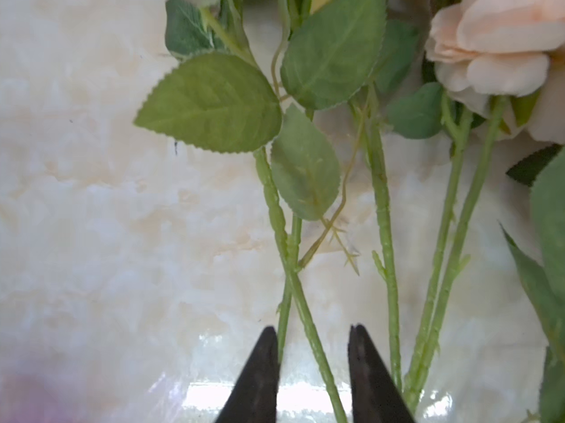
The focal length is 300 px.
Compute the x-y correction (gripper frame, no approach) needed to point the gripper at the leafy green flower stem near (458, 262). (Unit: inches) right 3.2, down 1.0
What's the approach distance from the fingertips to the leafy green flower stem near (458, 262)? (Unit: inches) 2.4
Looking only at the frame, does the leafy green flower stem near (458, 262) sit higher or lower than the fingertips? higher
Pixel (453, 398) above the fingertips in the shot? no
